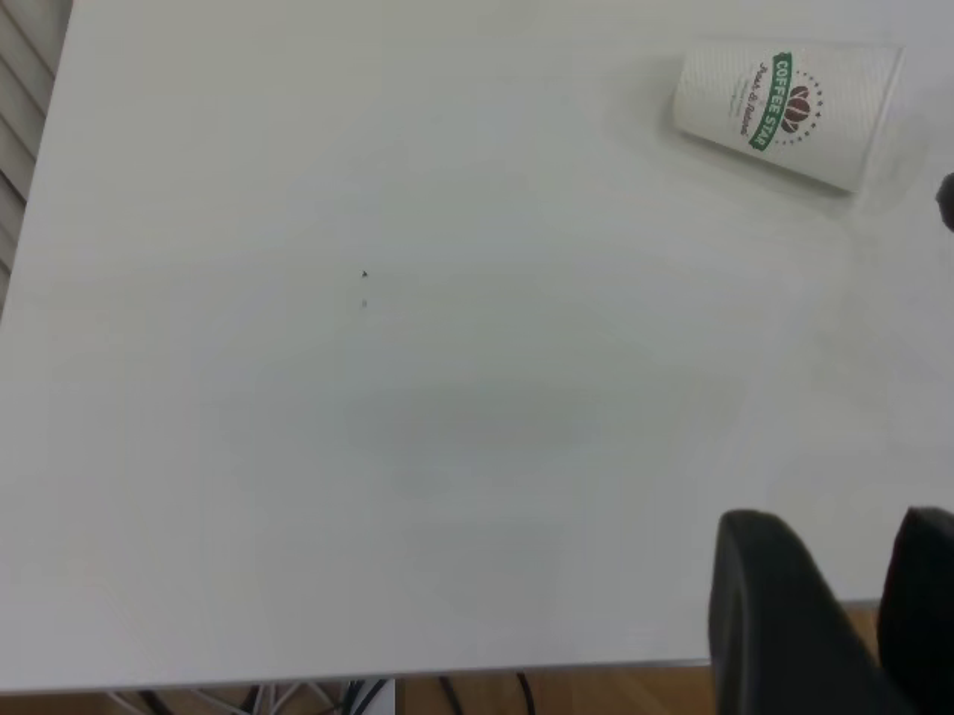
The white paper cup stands 3.2in high.
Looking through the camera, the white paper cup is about 20.6in away.
